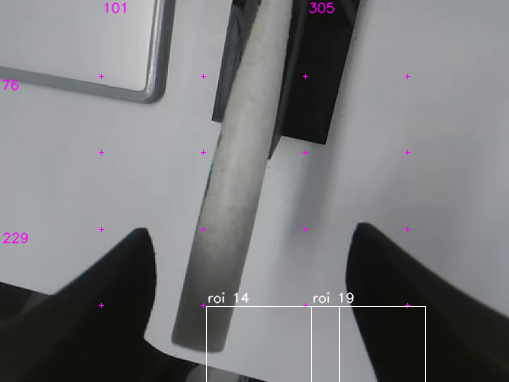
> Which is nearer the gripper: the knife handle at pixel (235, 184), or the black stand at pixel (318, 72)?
The knife handle.
